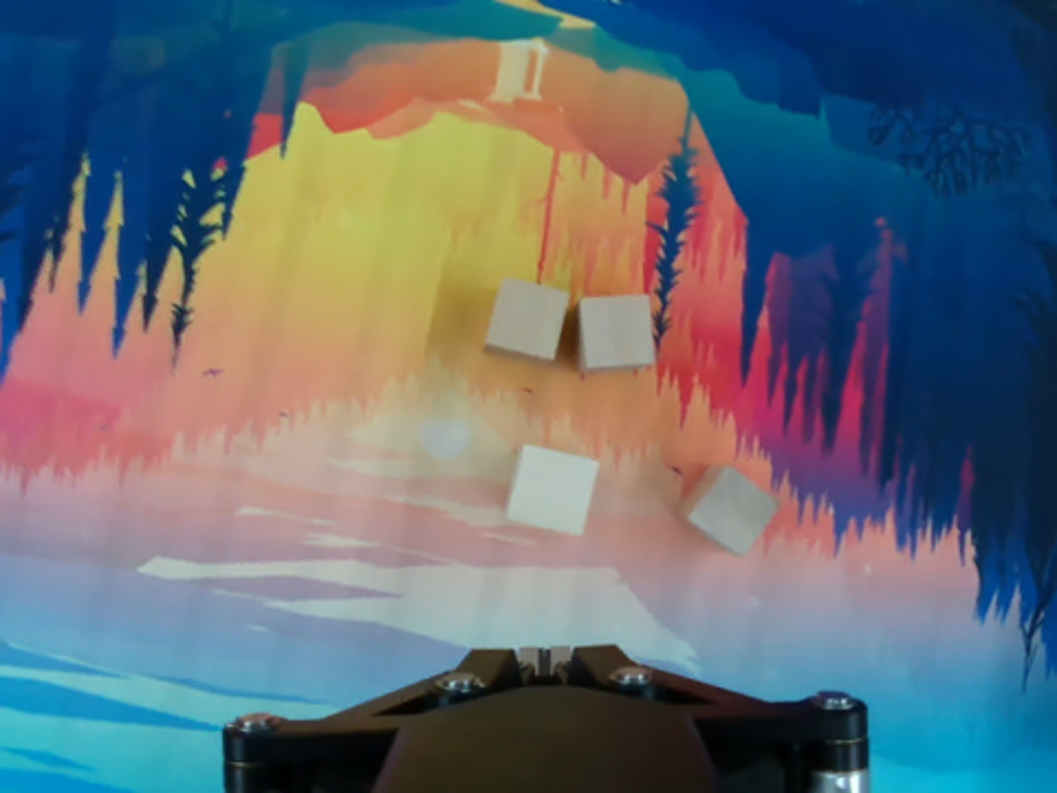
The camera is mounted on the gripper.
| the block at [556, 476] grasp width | 0.030m |
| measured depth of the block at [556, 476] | 0.384m |
